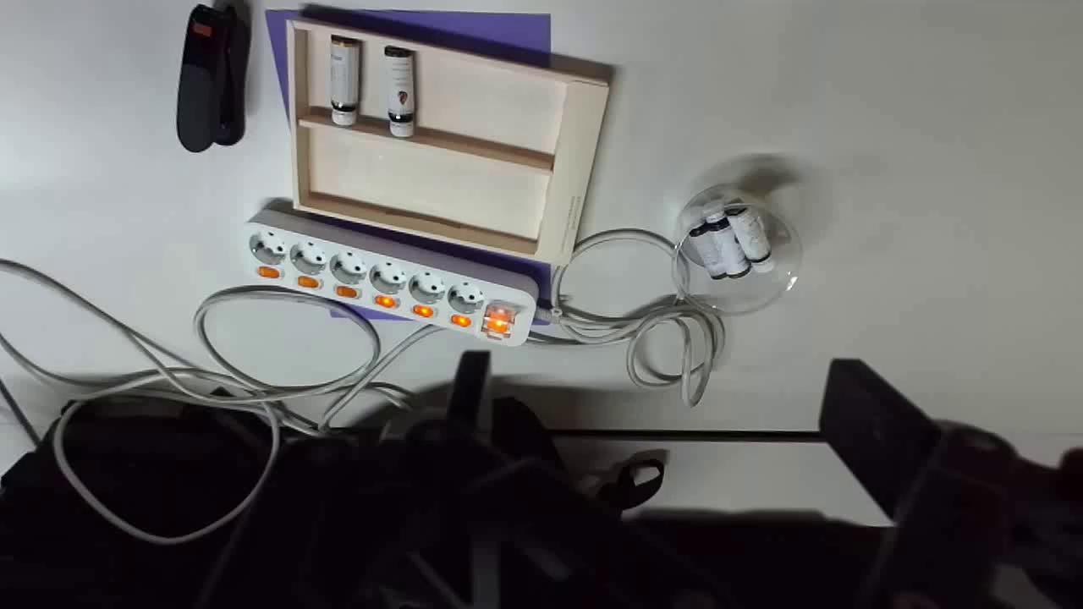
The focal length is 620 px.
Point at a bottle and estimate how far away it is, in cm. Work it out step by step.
Position in the image: (343, 45)
Edge pixels: (343, 125), (345, 38)
Size in pixels = √((345 - 343)² + (125 - 38)²) = 87 px
True size ≈ 8.0 cm
Distance from the camera = focal length · true size / size in pixels = 620 · 8.0 / 87 = 57.0 cm
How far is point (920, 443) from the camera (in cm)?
12.4
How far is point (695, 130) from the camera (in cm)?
60.3
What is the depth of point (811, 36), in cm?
55.4
